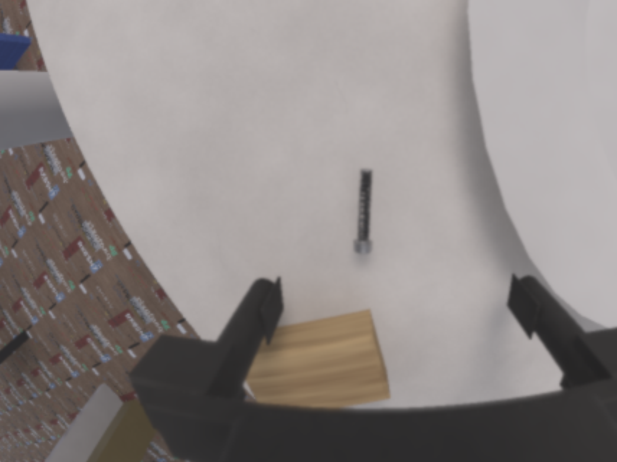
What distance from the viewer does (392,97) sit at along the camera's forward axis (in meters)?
0.097

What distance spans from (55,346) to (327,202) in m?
1.562

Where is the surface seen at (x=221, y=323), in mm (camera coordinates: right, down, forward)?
(-34, 35, 130)

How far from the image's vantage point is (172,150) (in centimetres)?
11.1

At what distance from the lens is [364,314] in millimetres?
117

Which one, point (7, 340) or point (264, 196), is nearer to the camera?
point (264, 196)

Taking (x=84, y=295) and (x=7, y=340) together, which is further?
(x=7, y=340)

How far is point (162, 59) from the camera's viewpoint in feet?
0.333

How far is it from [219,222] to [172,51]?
0.196 feet

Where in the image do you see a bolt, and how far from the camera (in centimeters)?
[364, 213], 10.5 centimeters

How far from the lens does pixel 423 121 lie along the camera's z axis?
99mm

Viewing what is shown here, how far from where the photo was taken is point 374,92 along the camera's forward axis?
0.098 m

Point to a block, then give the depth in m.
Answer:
(322, 364), 0.109 m

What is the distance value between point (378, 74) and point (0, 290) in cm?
173.4

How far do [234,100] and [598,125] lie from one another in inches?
4.82

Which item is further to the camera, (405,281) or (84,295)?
(84,295)

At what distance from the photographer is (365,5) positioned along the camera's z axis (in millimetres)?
89

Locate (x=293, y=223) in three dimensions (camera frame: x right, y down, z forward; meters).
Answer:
(-0.005, -0.002, 0.114)

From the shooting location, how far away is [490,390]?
0.424 feet
